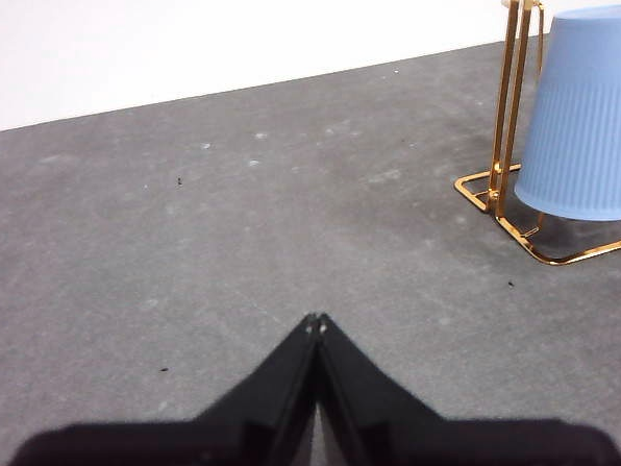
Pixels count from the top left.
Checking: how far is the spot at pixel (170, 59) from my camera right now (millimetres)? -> 680 mm
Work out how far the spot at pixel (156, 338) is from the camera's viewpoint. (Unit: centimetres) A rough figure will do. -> 31 cm
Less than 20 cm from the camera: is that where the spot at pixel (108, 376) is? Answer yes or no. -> no
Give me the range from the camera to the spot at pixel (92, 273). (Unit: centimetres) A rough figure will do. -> 37 cm
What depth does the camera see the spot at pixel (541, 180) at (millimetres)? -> 287 mm
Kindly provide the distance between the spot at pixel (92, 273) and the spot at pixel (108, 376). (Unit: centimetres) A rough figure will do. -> 11 cm
